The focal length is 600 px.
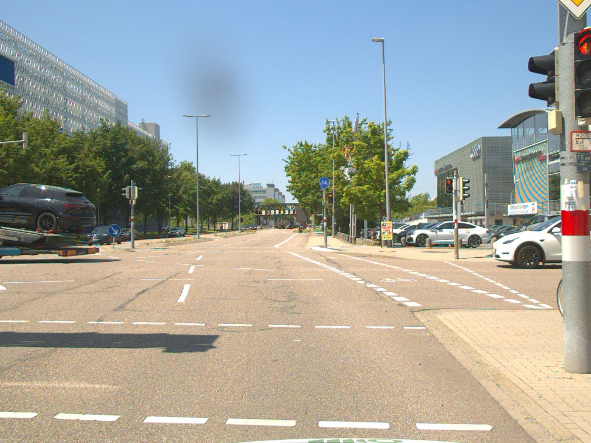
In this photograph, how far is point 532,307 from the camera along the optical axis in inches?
394

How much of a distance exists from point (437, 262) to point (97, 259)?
42.7 ft

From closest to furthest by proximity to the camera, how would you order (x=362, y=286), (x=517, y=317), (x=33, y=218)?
(x=517, y=317), (x=362, y=286), (x=33, y=218)

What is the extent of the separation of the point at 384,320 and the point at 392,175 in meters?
25.0

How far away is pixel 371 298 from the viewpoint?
11.4m

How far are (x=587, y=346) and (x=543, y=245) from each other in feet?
37.5

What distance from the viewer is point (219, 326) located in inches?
332

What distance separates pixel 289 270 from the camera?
17.7m

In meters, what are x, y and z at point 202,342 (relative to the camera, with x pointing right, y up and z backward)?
(-1.12, -1.40, -7.30)

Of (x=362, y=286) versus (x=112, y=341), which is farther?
(x=362, y=286)

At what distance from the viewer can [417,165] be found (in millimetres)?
32490

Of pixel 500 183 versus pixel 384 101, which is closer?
pixel 384 101

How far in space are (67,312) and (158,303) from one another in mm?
1557

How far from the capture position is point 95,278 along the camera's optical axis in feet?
50.7

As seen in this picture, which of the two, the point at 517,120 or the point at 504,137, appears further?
the point at 504,137

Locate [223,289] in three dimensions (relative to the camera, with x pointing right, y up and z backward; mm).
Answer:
(-1530, -1385, -12757)

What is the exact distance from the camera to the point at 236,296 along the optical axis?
1171 centimetres

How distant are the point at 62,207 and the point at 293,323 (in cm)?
1509

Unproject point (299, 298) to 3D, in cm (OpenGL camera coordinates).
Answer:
(8, -139, -1129)

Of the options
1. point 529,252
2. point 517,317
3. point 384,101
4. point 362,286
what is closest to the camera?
point 517,317

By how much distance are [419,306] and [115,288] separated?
6.62 meters

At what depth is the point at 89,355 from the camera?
6626mm

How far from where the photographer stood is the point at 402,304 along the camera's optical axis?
1039 centimetres
